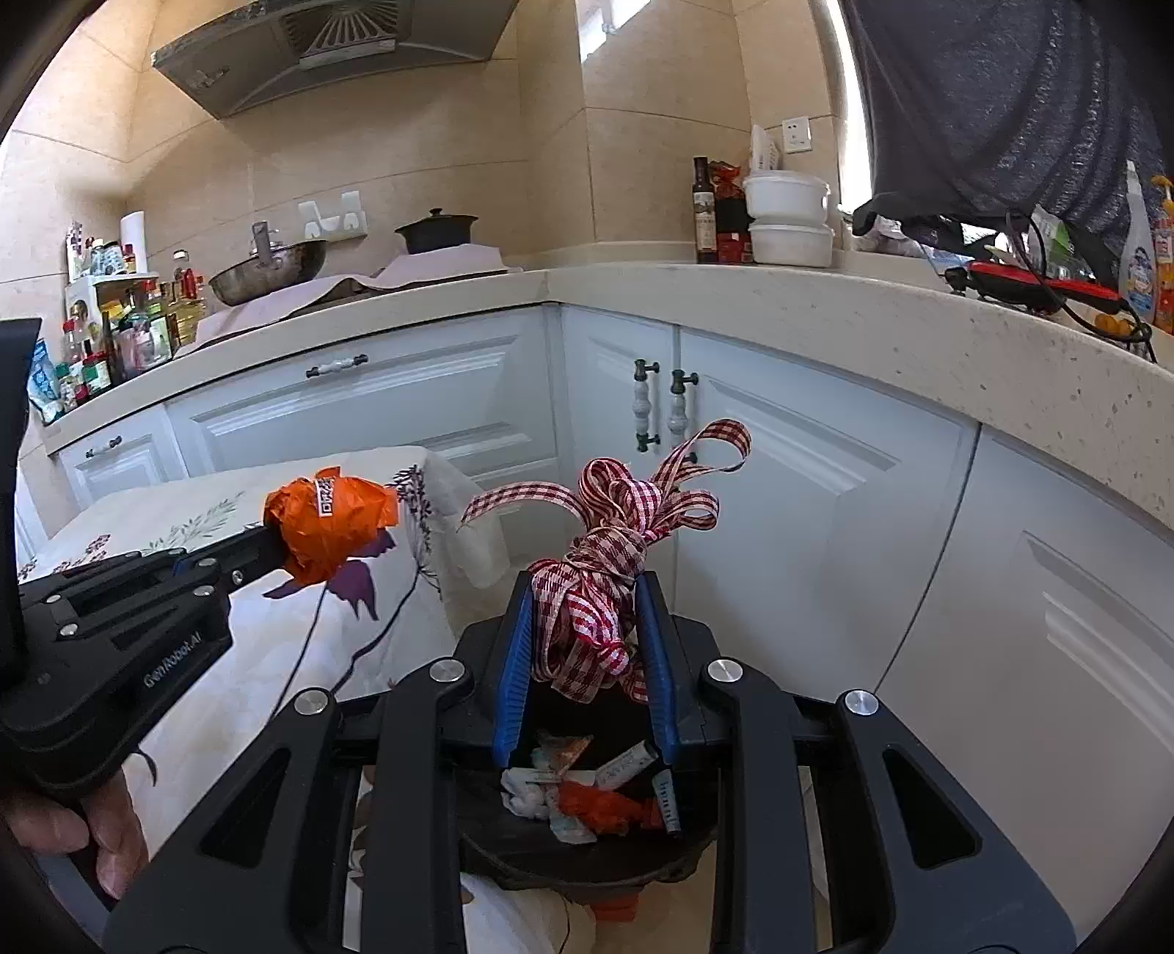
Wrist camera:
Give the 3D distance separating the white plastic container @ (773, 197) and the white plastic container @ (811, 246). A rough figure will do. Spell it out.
Twelve centimetres
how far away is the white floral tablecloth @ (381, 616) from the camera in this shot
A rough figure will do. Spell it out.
Thirty centimetres
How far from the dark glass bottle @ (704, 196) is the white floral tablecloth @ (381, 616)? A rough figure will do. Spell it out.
Ninety-one centimetres
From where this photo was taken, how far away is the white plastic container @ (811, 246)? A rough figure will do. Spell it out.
Seventy centimetres
